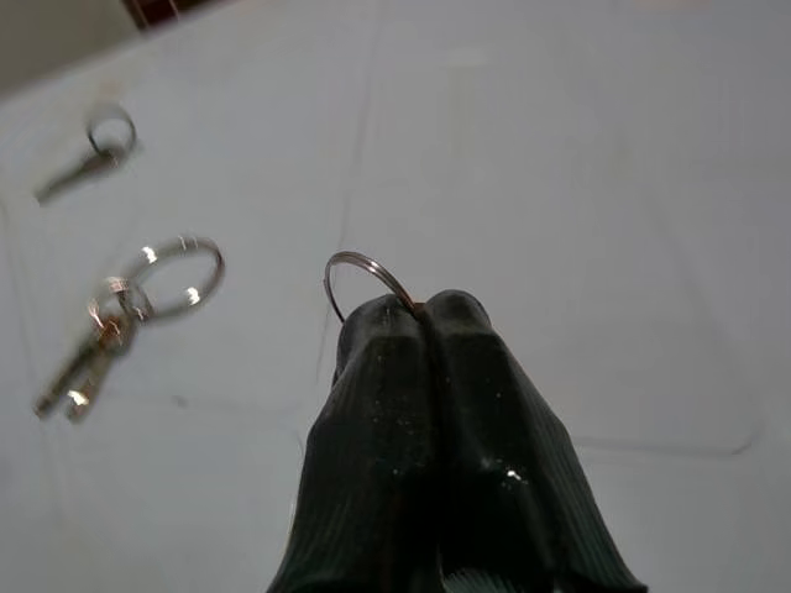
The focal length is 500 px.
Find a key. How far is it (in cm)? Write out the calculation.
Location: (105, 159)
Edge pixels: (36, 194), (125, 150)
Size in pixels = sqrt((125 - 36)**2 + (194 - 150)**2) = 99 px
Physical size ~ 5.4 cm
Depth = focal length * physical size / size in pixels = 500 * 5.4 / 99 = 27.3 cm
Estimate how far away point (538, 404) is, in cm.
6.5
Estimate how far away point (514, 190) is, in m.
0.187
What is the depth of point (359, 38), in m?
0.337
